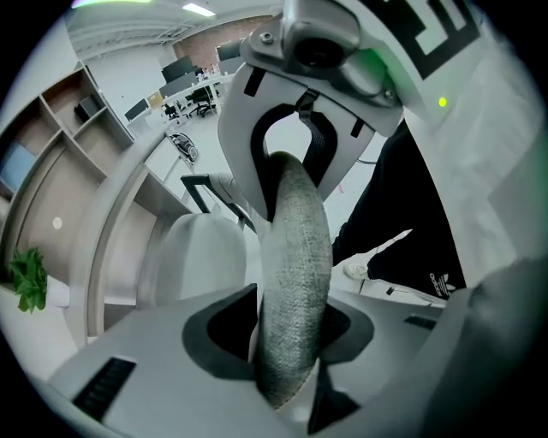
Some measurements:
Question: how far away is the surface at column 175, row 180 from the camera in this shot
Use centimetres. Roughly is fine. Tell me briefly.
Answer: It's roughly 54 cm from the lens.

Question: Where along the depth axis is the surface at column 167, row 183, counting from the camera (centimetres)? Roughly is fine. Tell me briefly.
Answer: I'd say 50 cm.

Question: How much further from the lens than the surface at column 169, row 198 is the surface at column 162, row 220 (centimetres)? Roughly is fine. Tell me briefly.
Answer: 14 cm.

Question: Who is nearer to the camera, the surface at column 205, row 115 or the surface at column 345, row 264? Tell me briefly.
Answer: It's the surface at column 345, row 264.

